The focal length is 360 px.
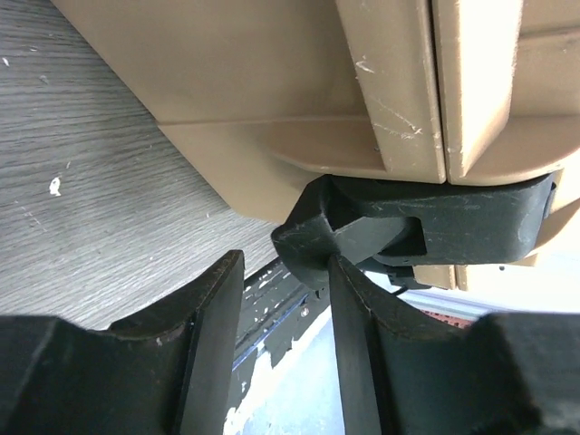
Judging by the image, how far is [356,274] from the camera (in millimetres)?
116

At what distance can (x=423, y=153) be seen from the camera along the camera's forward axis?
103 mm

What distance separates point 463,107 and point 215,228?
214mm

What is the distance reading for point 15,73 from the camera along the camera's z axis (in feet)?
0.505

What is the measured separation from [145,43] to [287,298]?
285 mm

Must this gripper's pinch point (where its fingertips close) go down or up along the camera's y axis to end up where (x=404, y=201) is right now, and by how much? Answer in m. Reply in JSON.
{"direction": "up", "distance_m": 0.023}

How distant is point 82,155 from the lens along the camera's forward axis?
0.182 meters

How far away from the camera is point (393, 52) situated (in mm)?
82

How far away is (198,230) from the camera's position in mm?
258

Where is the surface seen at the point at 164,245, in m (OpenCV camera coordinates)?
(-0.083, 0.017, 0.234)

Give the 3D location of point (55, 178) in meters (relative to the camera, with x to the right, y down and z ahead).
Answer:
(-0.115, -0.020, 0.172)

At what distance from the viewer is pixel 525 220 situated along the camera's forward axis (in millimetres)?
112

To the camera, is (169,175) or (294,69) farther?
(169,175)

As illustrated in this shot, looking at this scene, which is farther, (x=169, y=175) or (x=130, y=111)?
(x=169, y=175)

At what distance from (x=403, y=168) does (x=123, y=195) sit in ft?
0.531

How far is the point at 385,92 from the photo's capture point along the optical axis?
0.093 meters

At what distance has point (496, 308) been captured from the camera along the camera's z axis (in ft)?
2.337

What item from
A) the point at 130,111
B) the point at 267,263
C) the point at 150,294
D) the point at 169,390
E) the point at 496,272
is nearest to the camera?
the point at 169,390

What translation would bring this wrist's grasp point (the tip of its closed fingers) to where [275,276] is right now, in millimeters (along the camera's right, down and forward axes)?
(-12, 41, 207)

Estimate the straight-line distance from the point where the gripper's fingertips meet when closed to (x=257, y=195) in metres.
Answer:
0.086

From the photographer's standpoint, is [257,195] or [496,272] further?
[257,195]

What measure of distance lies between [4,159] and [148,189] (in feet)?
0.246

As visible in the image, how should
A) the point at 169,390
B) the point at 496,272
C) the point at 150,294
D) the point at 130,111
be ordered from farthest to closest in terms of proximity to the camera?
1. the point at 150,294
2. the point at 130,111
3. the point at 496,272
4. the point at 169,390

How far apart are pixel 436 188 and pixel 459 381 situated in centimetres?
8.1

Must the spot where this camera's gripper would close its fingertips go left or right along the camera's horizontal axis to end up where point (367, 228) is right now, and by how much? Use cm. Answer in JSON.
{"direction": "right", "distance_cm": 3.1}

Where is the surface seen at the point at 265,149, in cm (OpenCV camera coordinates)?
(-1.2, -3.4, 17.5)

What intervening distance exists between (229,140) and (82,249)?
0.321ft
